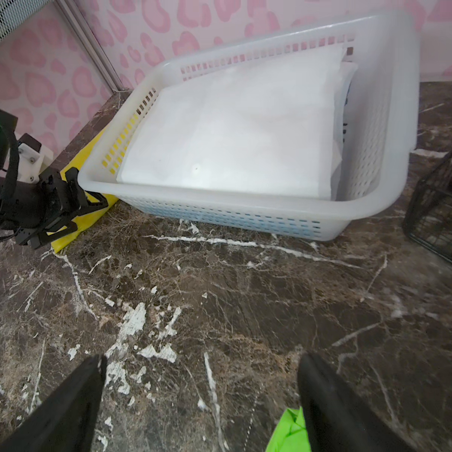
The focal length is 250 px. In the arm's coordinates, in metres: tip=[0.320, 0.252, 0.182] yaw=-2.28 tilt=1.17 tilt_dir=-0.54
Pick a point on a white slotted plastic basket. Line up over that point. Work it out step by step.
White slotted plastic basket: pixel (378, 38)
Going straight down, the gripper lands at: (268, 412)
Offset right in the image ~ 0.190 m
Offset up in the image ~ 0.309 m
Image right, in the arm's axes = (cos(yaw), sin(yaw)) = (cos(-2.28), sin(-2.28)) = (-0.651, -0.759)
Image up, in the arm's axes = (-sin(yaw), cos(yaw)) = (0.759, -0.651)
Move = offset right * image right + offset up * image up = 0.190 * (-0.651, -0.759) + 0.309 * (0.759, -0.651) = (0.111, -0.345) m
New position = tip + move = (0.320, 0.252) + (0.111, -0.345) = (0.431, -0.093) m
Distance to move = sqrt(0.111**2 + (-0.345)**2) = 0.362 m
Lined up before moving (within 0.02 m)? 0.362 >= 0.02, so no
